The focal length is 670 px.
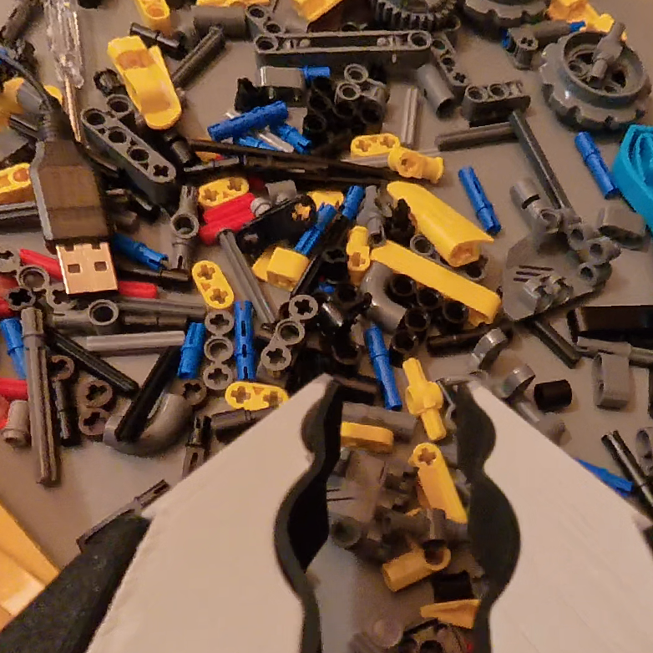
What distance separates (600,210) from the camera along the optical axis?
21.9 cm

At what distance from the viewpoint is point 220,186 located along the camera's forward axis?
206mm

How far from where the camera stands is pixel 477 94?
0.233 m

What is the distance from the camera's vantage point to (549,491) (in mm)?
94

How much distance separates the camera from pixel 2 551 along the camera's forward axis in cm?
14.5

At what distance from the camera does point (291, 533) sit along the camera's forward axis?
3.61 inches

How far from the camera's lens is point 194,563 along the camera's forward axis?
0.085 metres

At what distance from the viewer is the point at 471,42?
25.4 cm

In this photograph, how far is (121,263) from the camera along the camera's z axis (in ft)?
0.630
